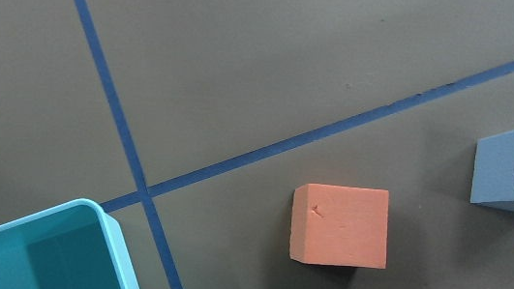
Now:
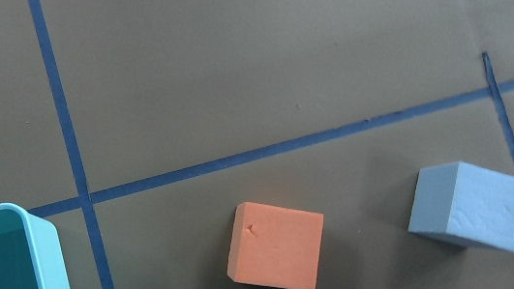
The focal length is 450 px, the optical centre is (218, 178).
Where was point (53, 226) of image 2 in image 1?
[116, 221]
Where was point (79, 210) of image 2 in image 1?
[139, 204]
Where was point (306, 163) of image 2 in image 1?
[360, 142]
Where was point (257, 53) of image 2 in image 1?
[302, 35]
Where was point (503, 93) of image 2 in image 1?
out of view
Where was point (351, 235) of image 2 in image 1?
[412, 211]
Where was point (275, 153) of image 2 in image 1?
[328, 133]
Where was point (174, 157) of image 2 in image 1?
[228, 145]
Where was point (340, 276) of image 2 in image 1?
[404, 253]
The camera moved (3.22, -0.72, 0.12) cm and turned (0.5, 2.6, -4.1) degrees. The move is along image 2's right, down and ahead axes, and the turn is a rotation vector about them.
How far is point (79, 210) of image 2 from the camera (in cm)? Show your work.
Same point in image 1: (139, 204)
Lens distortion: small
Corrected for the turn = (139, 204) rotated by (-0.5, -2.6, 4.1) degrees = (116, 202)
Parallax in x = 116 − 79 = 37 px
Pixels from centre = 116 − 218 = -102 px
Depth = (focal length × move right − pixels from centre × move ahead) ÷ parallax = (450 × 3.22 − (-102) × 0.12) ÷ 37 = (1449 − (-12.24)) ÷ 37 = 1461.24 ÷ 37 = 39.5 cm
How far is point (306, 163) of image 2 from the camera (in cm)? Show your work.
Same point in image 1: (360, 142)
Lens distortion: small
Corrected for the turn = (360, 142) rotated by (-0.5, -2.6, 4.1) degrees = (340, 156)
Parallax in x = 340 − 306 = 34 px
Pixels from centre = 340 − 218 = 122 px
Depth = (focal length × move right − pixels from centre × move ahead) ÷ parallax = (450 × 3.22 − 122 × 0.12) ÷ 34 = (1449 − 14.64) ÷ 34 = 1434.36 ÷ 34 = 42.2 cm
